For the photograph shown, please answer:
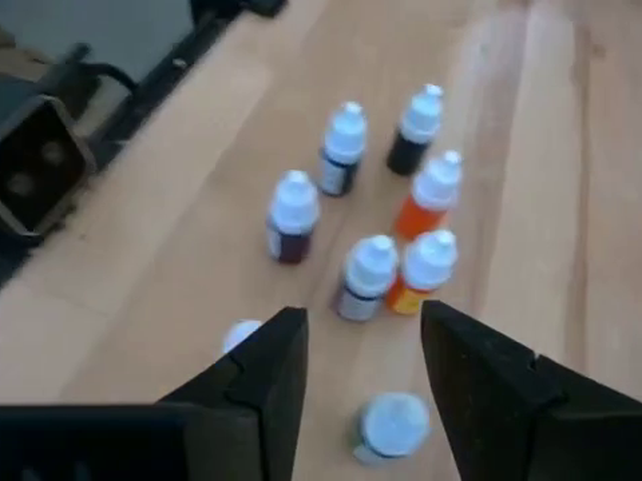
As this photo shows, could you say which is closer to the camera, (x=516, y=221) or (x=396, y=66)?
(x=516, y=221)

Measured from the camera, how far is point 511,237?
0.697ft

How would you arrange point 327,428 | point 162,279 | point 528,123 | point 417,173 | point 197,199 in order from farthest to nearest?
point 528,123 > point 417,173 > point 197,199 > point 162,279 > point 327,428

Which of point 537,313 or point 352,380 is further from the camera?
point 537,313

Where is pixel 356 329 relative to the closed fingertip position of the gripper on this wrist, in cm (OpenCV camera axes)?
(0.3, 1.8, 6.9)

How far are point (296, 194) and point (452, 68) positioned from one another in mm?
180

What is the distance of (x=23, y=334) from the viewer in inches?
6.31

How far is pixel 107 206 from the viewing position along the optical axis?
0.634 ft

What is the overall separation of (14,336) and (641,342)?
0.260 metres

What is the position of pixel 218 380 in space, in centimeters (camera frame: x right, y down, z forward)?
(-1.5, 2.1, 6.5)

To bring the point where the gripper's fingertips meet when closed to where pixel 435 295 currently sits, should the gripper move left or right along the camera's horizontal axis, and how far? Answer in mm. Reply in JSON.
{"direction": "right", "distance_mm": 39}

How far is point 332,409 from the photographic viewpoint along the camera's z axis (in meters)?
0.160

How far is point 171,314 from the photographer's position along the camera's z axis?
0.171 m

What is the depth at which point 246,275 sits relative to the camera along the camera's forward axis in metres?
0.184

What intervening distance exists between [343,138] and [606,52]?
0.255 m

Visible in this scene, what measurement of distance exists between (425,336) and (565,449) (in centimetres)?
5.1

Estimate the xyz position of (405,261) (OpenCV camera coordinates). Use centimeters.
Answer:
(3.2, 0.8, 16.1)

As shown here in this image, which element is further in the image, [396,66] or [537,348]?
[396,66]

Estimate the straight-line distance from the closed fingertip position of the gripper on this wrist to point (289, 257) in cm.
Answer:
7.9

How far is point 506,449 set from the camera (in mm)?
67

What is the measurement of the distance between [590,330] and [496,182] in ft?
0.282

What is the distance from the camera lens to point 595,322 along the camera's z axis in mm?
193

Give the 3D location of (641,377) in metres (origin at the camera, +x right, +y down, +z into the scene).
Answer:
(0.137, 0.059, 0.182)

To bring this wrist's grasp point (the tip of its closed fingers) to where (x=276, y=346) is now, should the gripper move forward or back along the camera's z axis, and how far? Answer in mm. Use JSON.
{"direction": "back", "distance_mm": 31}

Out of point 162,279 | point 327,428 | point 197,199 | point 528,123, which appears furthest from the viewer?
point 528,123

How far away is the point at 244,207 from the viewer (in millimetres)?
202

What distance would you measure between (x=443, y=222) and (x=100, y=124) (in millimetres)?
177
